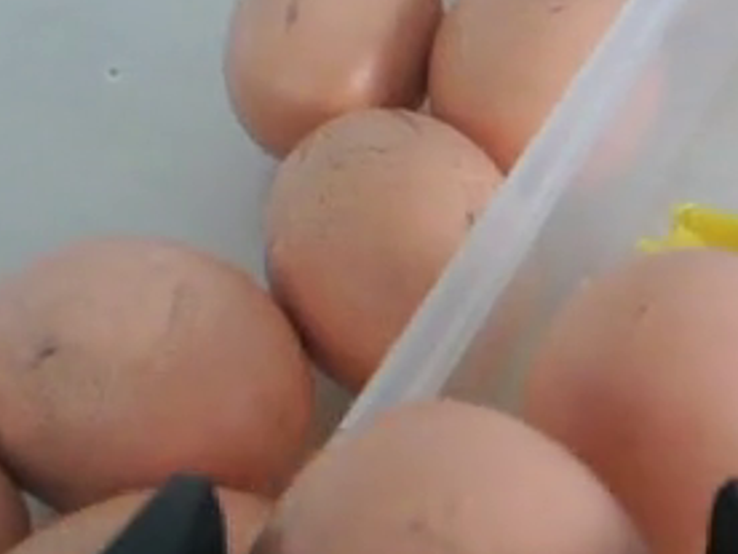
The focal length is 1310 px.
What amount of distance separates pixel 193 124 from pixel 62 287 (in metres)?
0.098

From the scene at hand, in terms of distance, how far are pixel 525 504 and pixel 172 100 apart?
214mm

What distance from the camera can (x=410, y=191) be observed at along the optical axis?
206 mm

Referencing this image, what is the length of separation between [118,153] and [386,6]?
7.5 centimetres

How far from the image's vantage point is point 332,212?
208mm

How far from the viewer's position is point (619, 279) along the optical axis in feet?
0.508

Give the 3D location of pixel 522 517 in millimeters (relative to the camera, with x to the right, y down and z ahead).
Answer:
(12, 18, 100)

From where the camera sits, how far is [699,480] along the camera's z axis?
0.450 ft

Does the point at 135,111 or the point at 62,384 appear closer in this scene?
the point at 62,384

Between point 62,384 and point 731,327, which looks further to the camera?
point 62,384

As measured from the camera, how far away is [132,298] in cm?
19.7

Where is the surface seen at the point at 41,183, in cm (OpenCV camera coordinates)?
(-6.9, -2.0, 28.5)

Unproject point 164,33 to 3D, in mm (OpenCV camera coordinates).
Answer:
(-49, -58, 319)

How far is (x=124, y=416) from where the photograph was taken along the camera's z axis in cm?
19.1

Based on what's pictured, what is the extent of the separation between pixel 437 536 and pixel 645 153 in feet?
0.458

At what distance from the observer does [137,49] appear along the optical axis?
1.035 feet

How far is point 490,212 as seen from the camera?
171 mm

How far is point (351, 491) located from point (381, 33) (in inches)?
5.97

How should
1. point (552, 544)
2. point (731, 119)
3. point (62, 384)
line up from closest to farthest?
point (552, 544), point (62, 384), point (731, 119)

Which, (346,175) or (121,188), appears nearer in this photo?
(346,175)

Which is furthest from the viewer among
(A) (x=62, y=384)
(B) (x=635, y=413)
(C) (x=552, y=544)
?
(A) (x=62, y=384)

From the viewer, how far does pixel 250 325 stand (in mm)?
201

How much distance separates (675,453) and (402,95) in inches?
4.86
